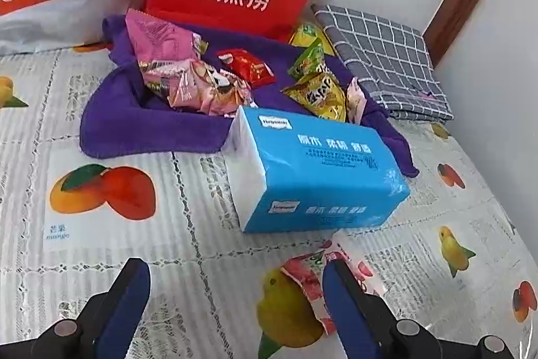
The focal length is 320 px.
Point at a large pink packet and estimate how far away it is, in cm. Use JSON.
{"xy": [156, 40], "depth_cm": 31.0}
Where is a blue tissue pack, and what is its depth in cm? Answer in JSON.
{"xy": [298, 171], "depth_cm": 22.4}
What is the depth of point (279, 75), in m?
0.435
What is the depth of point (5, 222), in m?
0.182
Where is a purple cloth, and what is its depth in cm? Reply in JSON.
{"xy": [125, 119], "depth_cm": 24.1}
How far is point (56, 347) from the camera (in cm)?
6.4
